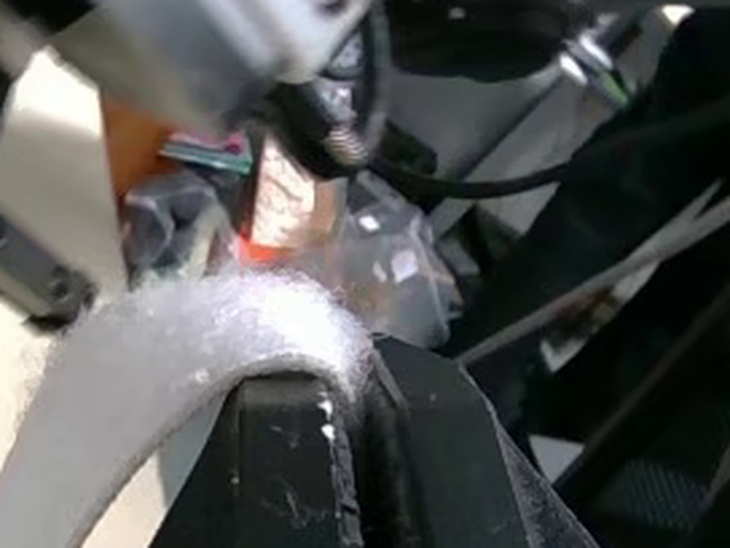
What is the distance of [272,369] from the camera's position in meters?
0.083

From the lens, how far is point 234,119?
12.9 centimetres

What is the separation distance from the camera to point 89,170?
331mm

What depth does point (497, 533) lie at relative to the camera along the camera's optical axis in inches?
2.64

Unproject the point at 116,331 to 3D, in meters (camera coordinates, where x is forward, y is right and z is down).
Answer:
(0.100, -0.024, 0.006)

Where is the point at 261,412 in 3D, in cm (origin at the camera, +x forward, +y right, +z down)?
(7.5, -0.7, 1.0)

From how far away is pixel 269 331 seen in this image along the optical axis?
89 millimetres

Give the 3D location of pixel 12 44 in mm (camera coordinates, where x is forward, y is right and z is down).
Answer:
(153, -53, -34)

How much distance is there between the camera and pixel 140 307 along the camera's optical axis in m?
0.100

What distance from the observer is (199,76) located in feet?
0.397

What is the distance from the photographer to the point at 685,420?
1.806 ft

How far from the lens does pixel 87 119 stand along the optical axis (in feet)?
1.148
